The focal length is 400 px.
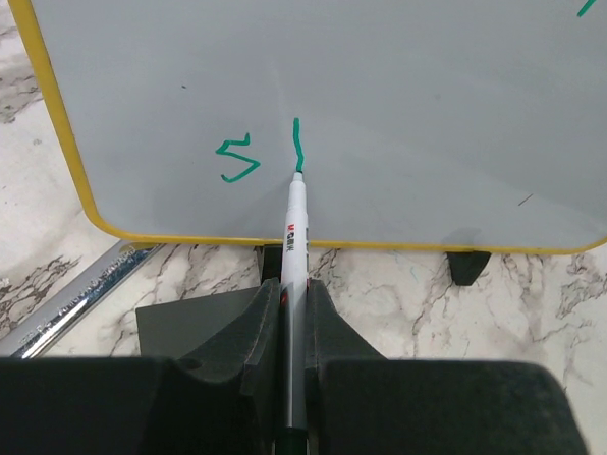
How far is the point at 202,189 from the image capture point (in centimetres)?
20.2

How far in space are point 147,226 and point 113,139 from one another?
0.062m

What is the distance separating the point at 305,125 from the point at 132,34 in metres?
0.073

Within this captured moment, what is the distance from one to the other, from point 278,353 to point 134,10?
0.116 m

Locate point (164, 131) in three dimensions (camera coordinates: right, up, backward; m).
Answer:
(-0.059, 0.040, -0.171)

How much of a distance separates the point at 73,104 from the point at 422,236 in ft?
0.659

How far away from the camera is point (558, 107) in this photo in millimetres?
181

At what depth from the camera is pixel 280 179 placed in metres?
0.202

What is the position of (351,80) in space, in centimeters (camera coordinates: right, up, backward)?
(1.9, 5.8, -16.0)

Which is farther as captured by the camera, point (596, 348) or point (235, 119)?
point (596, 348)

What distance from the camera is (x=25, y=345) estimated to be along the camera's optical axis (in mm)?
213

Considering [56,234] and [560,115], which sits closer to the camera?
[560,115]

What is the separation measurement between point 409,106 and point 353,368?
158 mm

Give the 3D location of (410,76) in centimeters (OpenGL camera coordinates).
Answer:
(4.3, 6.1, -16.0)

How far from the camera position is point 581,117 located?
0.187m

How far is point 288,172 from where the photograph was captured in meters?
0.198

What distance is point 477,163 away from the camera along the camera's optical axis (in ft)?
0.675

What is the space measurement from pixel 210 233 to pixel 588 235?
0.261m

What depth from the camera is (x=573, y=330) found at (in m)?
0.300

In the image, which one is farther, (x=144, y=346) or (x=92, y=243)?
(x=92, y=243)

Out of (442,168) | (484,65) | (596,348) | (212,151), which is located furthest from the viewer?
(596,348)

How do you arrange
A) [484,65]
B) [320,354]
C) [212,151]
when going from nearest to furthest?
[320,354] → [484,65] → [212,151]

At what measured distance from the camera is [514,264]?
1.009ft
